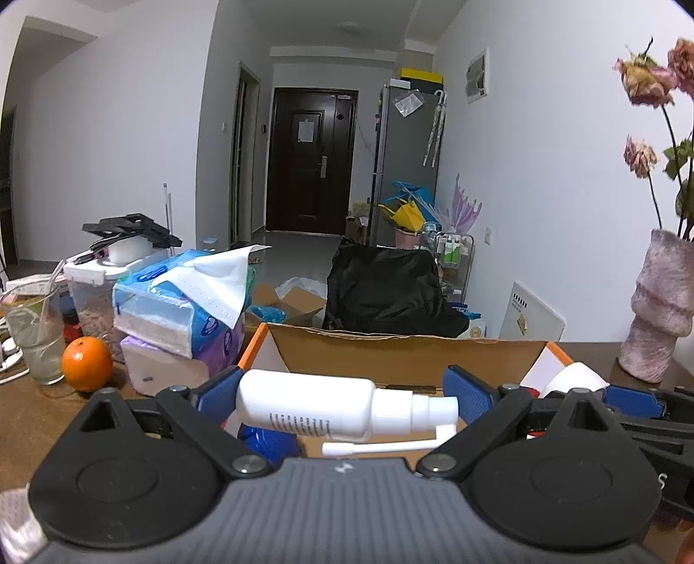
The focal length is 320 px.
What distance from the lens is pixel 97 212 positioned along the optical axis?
2.186 metres

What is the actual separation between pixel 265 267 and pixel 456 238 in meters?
1.850

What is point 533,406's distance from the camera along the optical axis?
85 mm

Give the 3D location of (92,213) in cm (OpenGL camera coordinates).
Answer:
(-225.4, 67.5, -218.3)

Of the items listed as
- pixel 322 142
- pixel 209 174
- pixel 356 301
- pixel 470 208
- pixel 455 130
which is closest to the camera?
pixel 356 301

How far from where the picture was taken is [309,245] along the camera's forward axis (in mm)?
3869

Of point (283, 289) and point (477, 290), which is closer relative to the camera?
point (477, 290)

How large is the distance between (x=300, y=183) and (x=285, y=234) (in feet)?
2.446

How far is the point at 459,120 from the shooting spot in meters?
2.076

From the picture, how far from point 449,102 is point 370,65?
2.060m

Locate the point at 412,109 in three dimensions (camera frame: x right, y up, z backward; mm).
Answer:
(570, 1541, -2432)

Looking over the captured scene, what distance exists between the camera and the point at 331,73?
369.7cm

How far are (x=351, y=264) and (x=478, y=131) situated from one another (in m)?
1.254

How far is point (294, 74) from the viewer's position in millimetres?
3692

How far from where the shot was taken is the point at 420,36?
254.8 cm

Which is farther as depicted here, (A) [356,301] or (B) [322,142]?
(B) [322,142]

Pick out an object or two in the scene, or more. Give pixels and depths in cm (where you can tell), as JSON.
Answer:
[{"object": "lidded container", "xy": [96, 282], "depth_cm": 26.6}, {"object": "white spray bottle", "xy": [312, 410], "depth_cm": 11.9}, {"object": "glass", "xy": [35, 334]}, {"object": "open cardboard box", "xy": [404, 347], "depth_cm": 32.3}]

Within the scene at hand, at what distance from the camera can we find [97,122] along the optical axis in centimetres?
191.3
